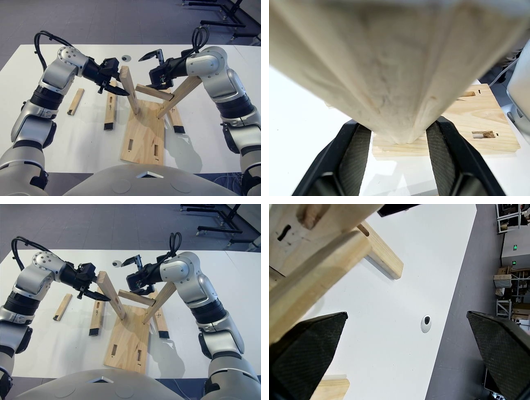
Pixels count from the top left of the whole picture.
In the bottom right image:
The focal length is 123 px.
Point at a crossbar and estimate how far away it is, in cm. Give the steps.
Pixel: (314, 277)
Endpoints: (296, 268), (322, 295)
Apparent span = sqrt((322 - 296)^2 + (295 - 268)^2) = 37 px
True span: about 1.9 cm
Distance from the camera = focal length * true span / apparent span = 123 * 1.9 / 37 = 6.3 cm
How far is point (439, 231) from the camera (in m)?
0.410
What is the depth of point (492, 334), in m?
0.069
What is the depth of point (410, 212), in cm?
30.7
